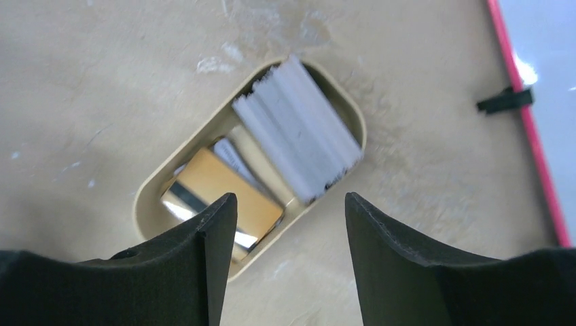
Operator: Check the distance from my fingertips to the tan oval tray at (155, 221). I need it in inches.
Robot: roughly 6.1 in
